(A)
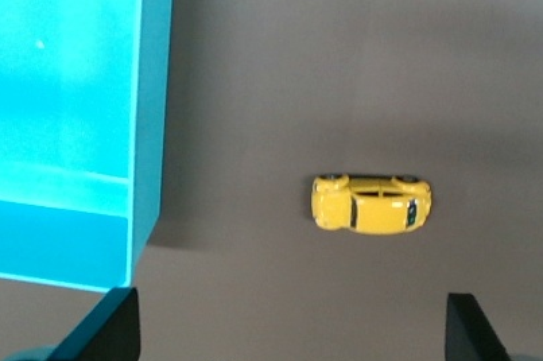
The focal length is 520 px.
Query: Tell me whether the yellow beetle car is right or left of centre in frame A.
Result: Right
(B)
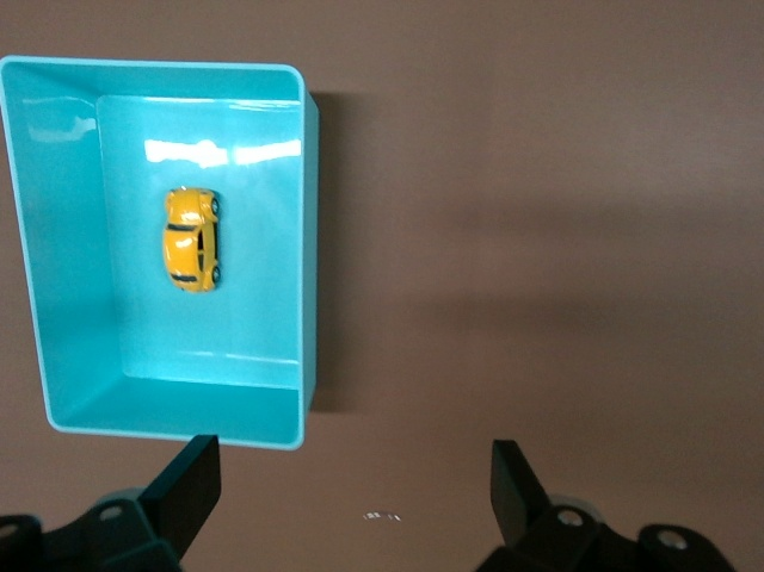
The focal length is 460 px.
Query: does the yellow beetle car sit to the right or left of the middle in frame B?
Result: Left
